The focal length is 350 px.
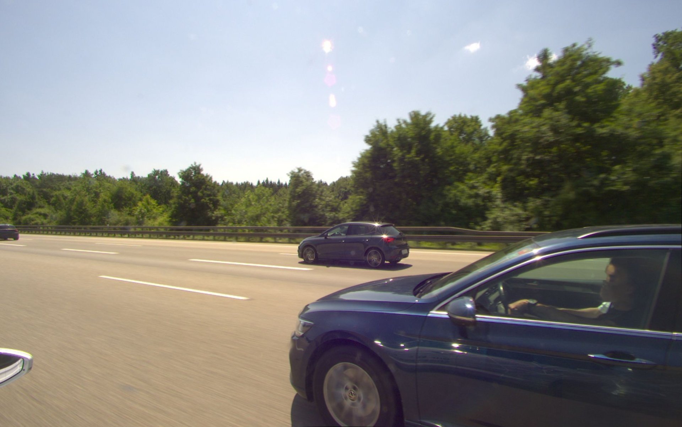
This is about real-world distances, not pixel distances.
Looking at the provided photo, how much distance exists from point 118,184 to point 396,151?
50.1 meters

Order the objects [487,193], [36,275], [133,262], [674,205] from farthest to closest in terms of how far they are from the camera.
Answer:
[487,193] → [674,205] → [133,262] → [36,275]

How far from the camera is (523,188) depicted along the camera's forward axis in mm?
23709

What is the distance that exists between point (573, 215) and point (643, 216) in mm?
3054

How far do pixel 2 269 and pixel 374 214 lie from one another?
67.0ft

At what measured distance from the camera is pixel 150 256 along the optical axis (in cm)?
1505

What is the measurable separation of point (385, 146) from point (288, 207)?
44.5ft

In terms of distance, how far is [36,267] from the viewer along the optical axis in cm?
1169

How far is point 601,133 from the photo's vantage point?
18.9 meters

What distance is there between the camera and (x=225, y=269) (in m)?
11.1

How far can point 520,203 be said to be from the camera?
23235 mm

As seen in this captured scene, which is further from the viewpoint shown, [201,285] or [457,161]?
[457,161]

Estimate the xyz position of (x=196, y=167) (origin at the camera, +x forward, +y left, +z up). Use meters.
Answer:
(39.11, 16.24, 5.64)

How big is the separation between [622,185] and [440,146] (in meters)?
12.2

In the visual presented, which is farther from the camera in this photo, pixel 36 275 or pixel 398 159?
pixel 398 159

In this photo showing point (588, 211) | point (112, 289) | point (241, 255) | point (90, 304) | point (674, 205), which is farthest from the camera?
point (588, 211)

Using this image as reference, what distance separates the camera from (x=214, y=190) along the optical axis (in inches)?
1547

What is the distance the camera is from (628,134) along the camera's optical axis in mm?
18375

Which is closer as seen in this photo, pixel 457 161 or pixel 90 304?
pixel 90 304

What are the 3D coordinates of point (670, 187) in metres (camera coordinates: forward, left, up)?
(16.91, -15.93, 1.52)

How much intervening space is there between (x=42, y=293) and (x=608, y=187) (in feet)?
78.1

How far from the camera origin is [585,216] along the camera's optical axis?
20.3 m

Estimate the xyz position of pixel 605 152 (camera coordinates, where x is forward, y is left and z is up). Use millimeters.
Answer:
(23084, -17511, 4324)
